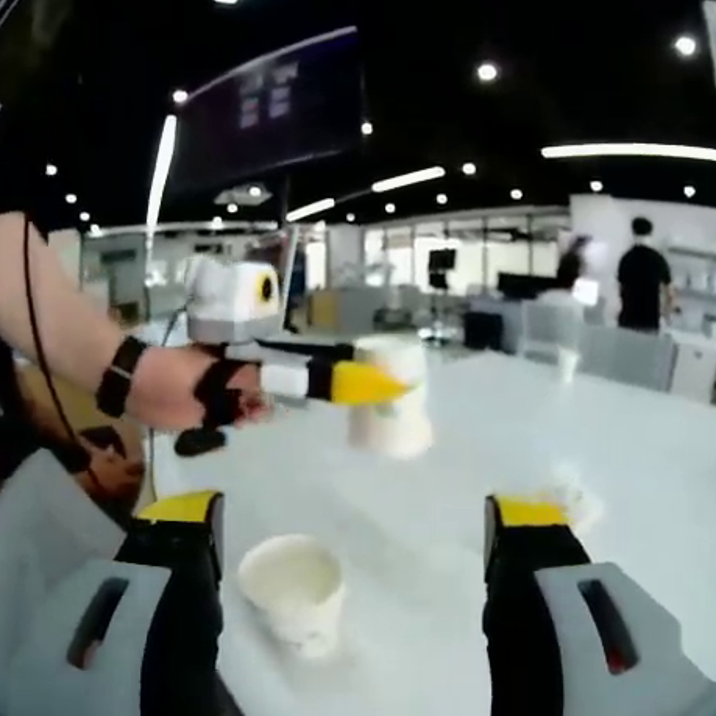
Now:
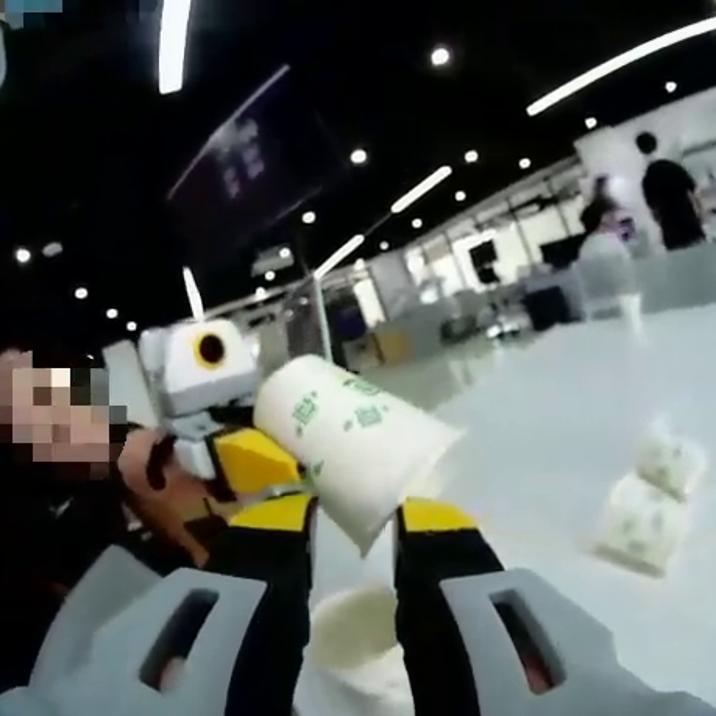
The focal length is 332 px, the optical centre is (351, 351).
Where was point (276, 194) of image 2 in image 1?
[292, 141]
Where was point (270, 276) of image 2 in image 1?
[232, 209]
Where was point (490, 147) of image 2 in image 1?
[490, 168]
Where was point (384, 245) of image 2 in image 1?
[350, 217]
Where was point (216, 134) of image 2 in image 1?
[252, 62]
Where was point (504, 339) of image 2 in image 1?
[433, 343]
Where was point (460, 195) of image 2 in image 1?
[442, 198]
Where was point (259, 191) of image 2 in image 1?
[274, 131]
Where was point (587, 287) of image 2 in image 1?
[529, 327]
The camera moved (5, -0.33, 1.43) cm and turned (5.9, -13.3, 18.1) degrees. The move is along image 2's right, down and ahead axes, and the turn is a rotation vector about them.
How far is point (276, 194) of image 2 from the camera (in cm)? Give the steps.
Match in image 1: (292, 141)
Lens distortion: too large to triangulate
Depth by eye ≈ 62.7 cm
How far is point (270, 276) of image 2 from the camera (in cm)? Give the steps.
Match in image 1: (232, 209)
Lens distortion: too large to triangulate
Depth by eye ≈ 575.1 cm
